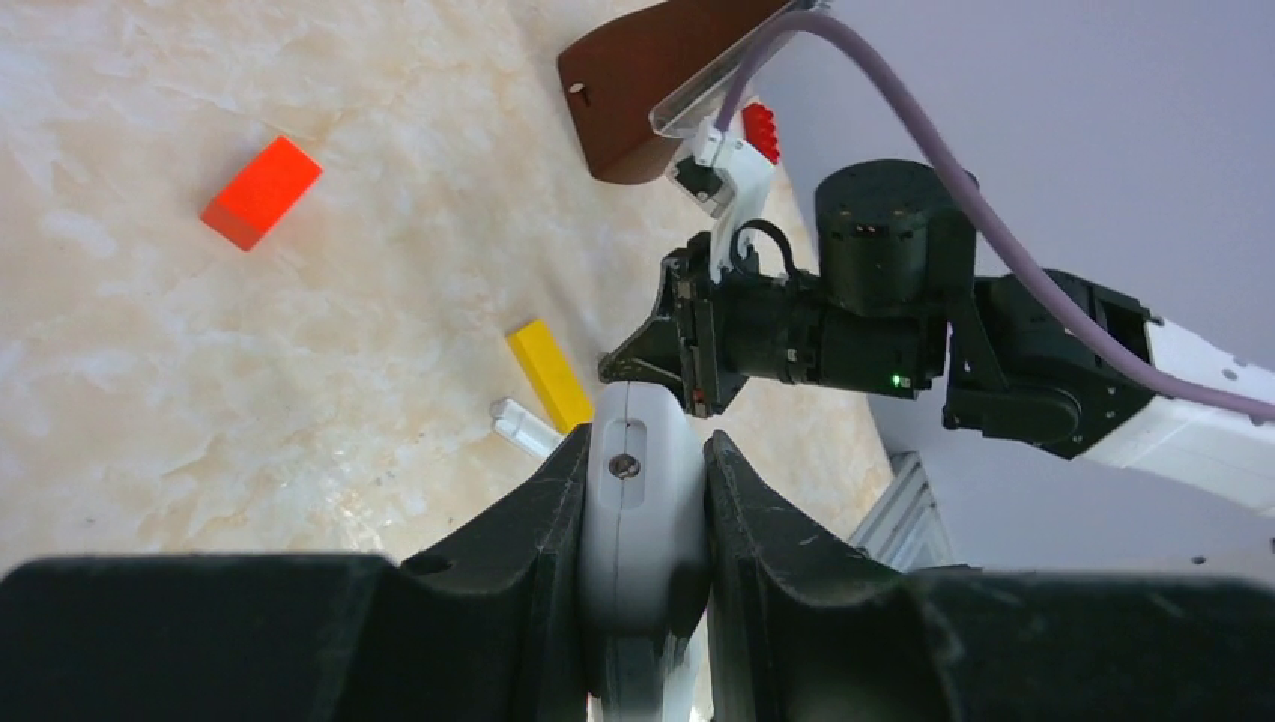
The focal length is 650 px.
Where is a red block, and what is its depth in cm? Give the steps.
Pixel: (268, 187)
Edge pixels: (222, 234), (302, 153)
Span in the image = √((302 − 222)² + (234 − 153)²) = 114 px
True span ≈ 5.5 cm
Depth = focal length × true span / span in the image = 650 × 5.5 / 114 = 31.4 cm
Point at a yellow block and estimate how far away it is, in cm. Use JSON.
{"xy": [533, 345], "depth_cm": 41.6}
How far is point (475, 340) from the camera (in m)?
0.401
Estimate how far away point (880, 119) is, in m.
0.727
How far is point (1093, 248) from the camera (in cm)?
64.5
